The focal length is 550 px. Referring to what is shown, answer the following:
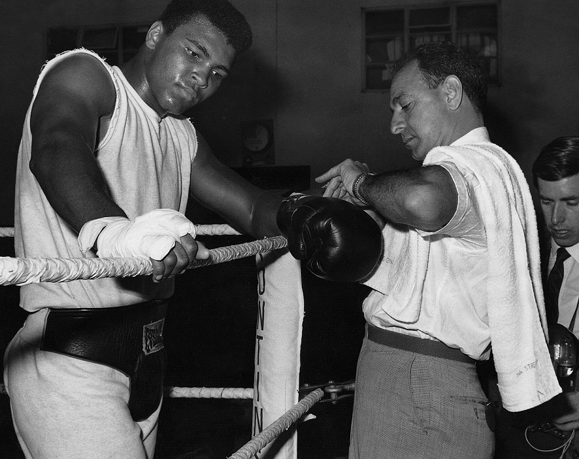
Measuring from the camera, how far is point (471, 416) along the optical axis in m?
0.93

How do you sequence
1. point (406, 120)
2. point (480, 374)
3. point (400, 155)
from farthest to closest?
point (400, 155) → point (480, 374) → point (406, 120)

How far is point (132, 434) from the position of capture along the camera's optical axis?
2.76ft

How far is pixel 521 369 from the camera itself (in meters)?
0.86

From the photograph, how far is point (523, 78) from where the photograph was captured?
469 centimetres

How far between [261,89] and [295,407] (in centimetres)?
399

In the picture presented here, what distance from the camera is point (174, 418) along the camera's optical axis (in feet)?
8.00

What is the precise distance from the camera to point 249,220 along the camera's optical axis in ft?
4.07

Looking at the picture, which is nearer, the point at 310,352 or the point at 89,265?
the point at 89,265

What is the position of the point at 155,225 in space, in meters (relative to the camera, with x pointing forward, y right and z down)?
(0.56, -0.14, 0.00)

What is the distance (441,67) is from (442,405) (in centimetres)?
60

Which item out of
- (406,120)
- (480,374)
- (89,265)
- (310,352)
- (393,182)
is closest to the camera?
(89,265)

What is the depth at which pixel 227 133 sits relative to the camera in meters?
4.34

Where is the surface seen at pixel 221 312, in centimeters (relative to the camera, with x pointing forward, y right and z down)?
(251, -31, 38)

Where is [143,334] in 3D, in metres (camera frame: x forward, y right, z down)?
(0.93, -0.24, 0.18)

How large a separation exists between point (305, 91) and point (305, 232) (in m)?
3.92

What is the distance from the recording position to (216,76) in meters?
1.10

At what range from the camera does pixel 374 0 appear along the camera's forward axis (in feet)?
14.9

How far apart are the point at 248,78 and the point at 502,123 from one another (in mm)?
2215

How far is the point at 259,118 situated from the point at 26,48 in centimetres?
238

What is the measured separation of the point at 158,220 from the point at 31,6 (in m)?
5.21

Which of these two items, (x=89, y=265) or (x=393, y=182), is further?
(x=393, y=182)
